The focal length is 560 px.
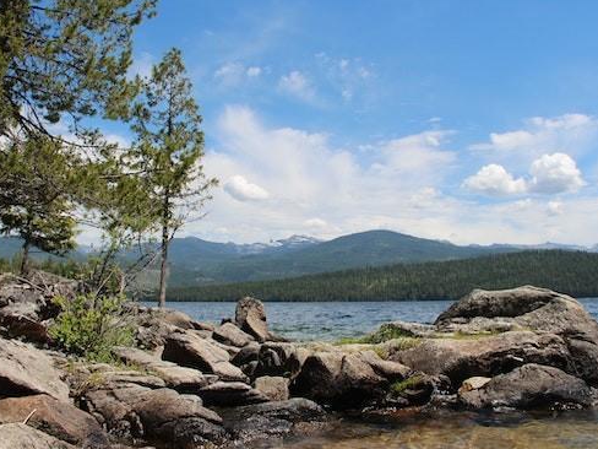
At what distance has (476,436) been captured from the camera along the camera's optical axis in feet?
41.4

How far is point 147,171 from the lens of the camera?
22.0 metres

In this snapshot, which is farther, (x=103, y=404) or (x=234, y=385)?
(x=234, y=385)

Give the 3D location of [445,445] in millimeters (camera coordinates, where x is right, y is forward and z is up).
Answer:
(3028, 11819, -4584)

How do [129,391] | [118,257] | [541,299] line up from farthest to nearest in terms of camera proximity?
[541,299], [118,257], [129,391]

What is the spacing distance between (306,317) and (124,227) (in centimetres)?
6296

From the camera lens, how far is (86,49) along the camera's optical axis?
21367mm

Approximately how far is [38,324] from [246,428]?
6.83 metres

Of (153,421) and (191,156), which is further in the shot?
(191,156)

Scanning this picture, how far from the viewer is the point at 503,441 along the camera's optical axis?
40.0ft

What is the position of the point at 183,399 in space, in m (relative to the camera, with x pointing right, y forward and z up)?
(-2.52, 12.19, -3.80)

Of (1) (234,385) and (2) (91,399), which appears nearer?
(2) (91,399)

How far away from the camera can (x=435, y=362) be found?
17.8 meters

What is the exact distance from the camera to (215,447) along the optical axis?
11.3m

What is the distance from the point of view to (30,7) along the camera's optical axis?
2084 cm

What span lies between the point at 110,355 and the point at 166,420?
4507mm

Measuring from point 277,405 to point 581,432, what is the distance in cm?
696

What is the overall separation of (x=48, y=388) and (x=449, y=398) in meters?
10.9

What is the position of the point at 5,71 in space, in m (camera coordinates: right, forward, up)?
(-9.91, 18.68, 5.15)

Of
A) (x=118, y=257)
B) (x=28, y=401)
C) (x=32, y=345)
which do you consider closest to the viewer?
(x=28, y=401)

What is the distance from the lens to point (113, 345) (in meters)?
16.0

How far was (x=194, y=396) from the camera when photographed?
12.7 metres

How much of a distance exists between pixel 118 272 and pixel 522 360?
12.9 m
